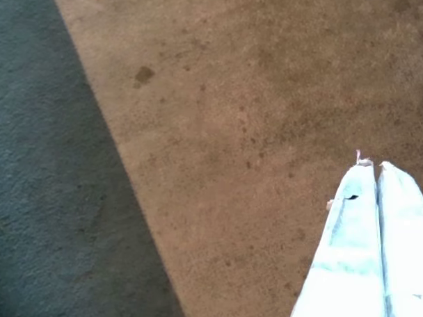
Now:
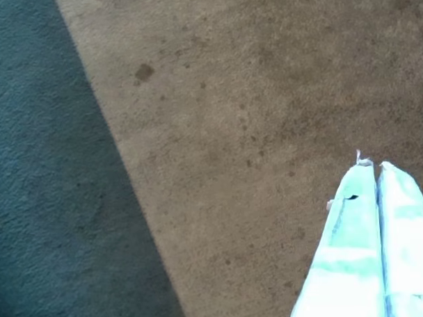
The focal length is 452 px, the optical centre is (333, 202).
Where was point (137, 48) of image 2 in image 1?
[137, 50]
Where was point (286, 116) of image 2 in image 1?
[286, 118]
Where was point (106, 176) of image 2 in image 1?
[106, 178]
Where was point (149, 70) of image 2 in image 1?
[149, 73]
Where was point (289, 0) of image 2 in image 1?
[288, 2]
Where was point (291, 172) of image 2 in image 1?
[291, 174]
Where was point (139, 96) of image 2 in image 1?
[139, 99]
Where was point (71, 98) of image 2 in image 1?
[71, 100]
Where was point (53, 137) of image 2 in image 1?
[54, 139]
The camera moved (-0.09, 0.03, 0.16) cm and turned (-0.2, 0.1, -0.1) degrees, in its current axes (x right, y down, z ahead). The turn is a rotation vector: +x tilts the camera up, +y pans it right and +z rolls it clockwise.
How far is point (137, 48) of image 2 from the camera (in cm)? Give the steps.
Match in image 1: (137, 50)
Lens distortion: small
Without the rotation = (137, 50) rotated by (0.2, -0.1, 0.1) degrees = (136, 48)
Parallax in x = 136 − 137 = -1 px, too small to triangulate
Estimated depth ≈ 55.8 cm
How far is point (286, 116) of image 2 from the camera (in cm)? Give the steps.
Match in image 1: (286, 118)
Lens distortion: small
Without the rotation = (286, 118) rotated by (0.2, -0.1, 0.1) degrees = (285, 116)
Parallax in x = 285 − 286 = -1 px, too small to triangulate
Estimated depth ≈ 56.4 cm
